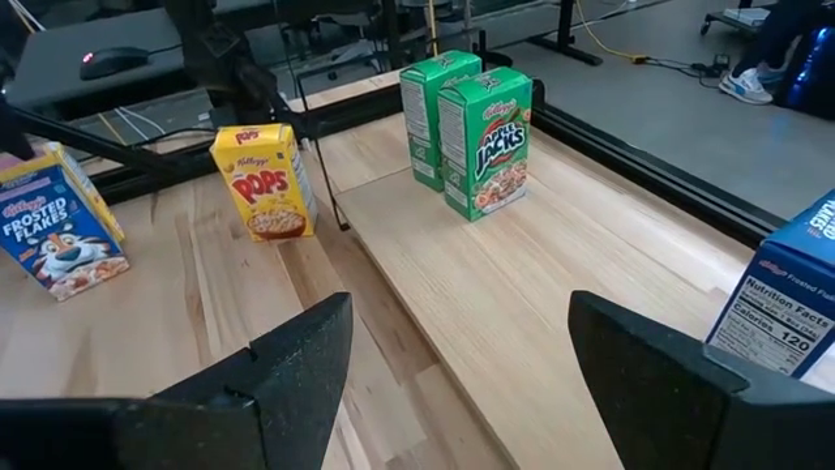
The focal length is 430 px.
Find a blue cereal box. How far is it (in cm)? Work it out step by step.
Position in the image: (61, 235)
Endpoints: (18, 165), (91, 286)
Apparent size = √((91 − 18)² + (286 − 165)²) = 141 px
Real size ≈ 13.5 cm
Distance from the camera = focal length × real size ÷ apparent size = 430 × 13.5 ÷ 141 = 41.2 cm
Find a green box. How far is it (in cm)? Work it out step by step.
Position in the image: (441, 71)
Endpoints: (411, 163), (447, 52)
Apparent size = √((447 − 411)² + (163 − 52)²) = 117 px
Real size ≈ 11.6 cm
Distance from the camera = focal length × real size ÷ apparent size = 430 × 11.6 ÷ 117 = 42.6 cm
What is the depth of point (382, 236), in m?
0.41
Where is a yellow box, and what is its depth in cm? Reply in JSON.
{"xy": [256, 156], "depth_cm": 42.6}
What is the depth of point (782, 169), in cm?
206.5
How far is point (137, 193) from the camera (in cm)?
59.5
